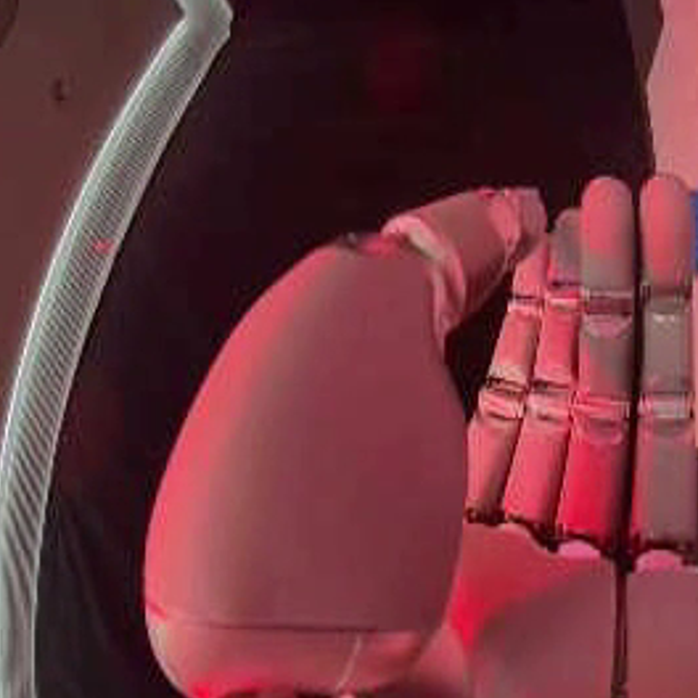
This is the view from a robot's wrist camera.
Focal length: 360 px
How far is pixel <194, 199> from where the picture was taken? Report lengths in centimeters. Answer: 125.9 centimeters
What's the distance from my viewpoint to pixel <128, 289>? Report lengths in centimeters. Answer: 137.0 centimeters
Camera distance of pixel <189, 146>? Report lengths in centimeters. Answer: 139.8 centimeters
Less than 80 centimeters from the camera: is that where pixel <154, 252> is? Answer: no
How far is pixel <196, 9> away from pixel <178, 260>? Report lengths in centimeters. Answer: 118.5 centimeters
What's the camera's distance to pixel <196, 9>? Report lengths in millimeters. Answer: 1483 millimeters
